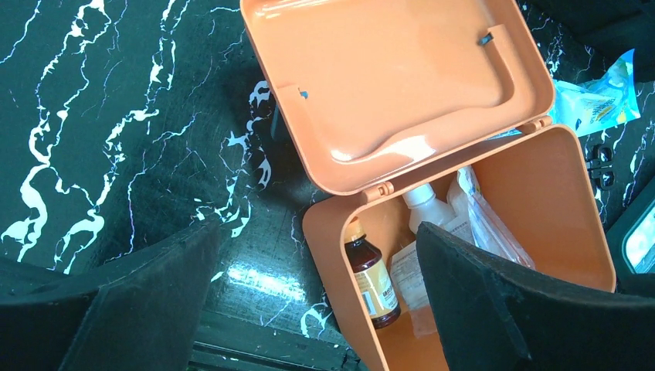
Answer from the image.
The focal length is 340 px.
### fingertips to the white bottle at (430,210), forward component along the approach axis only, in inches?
Looking down the gripper's axis, the fingertips are behind the white bottle at (430,210) by 4.1 inches.

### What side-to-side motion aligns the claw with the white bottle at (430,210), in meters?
In the left-right direction, the white bottle at (430,210) is displaced from the claw by 0.106 meters to the right.

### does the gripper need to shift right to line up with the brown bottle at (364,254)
Yes

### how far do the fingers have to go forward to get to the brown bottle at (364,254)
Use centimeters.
Depth-wise, along the approach, the brown bottle at (364,254) lies in front of the fingers by 6.4 centimeters.

